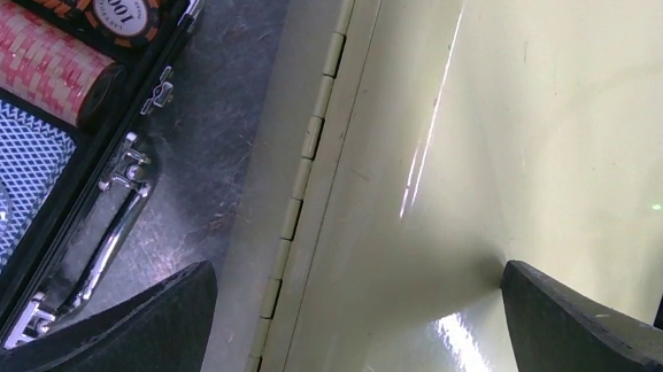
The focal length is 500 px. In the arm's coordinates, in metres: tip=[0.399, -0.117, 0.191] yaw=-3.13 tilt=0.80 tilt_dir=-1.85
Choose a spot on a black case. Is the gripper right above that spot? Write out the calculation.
Black case: at (6, 296)
Where the gripper would land: (357, 273)
Error right in the image: about -0.141 m
Error up in the image: about -0.032 m
Image right, in the arm's axes = (cos(yaw), sin(yaw)) = (cos(-3.13), sin(-3.13)) = (-1.000, -0.012)
Image up, in the arm's axes = (-sin(yaw), cos(yaw)) = (0.012, -1.000)
Move = error right * image right + error up * image up = -0.141 * (-1.000, -0.012) + (-0.032) * (0.012, -1.000) = (0.141, 0.034) m
Target = tip + move = (0.399, -0.117) + (0.141, 0.034) = (0.540, -0.083) m
Distance to move = sqrt(0.141^2 + 0.034^2) = 0.145 m
Lined up (within 0.02 m)? 0.145 >= 0.02, so no
